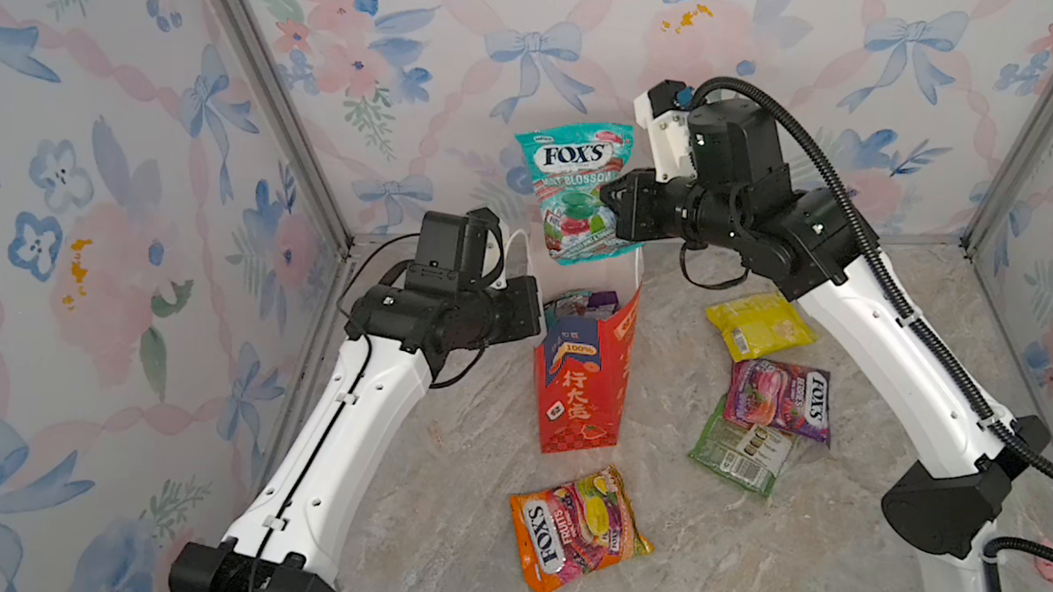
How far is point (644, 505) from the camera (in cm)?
91.4
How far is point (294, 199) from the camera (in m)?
1.113
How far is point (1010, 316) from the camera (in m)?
1.176
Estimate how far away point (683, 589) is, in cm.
84.0
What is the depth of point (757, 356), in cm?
103.6
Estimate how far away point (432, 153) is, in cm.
112.4
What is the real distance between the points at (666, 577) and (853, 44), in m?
0.801
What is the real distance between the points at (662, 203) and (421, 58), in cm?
58.6
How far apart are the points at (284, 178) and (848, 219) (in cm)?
94.6
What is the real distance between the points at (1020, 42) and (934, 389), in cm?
75.6
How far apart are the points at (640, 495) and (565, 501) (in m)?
0.111
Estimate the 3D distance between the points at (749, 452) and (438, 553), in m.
0.448
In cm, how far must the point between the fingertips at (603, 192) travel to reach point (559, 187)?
6.0
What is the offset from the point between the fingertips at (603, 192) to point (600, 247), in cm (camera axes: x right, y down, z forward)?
-0.4, 5.5, 4.4
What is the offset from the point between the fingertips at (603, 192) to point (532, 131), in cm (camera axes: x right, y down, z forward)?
-8.0, -7.3, 2.8
